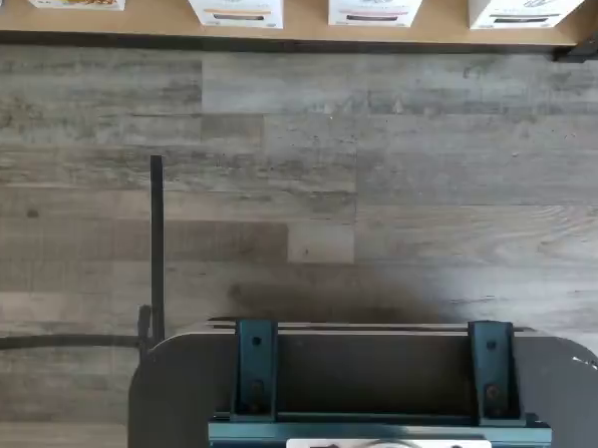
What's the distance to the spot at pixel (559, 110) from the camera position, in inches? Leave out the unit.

37.7

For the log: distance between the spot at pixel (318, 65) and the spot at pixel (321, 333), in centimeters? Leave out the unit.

49.8

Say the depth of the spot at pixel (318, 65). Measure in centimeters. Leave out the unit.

97.1

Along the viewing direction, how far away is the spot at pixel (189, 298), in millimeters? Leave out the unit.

967

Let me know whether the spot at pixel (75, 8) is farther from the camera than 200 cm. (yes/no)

no

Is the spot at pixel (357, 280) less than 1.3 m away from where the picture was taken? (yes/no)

yes

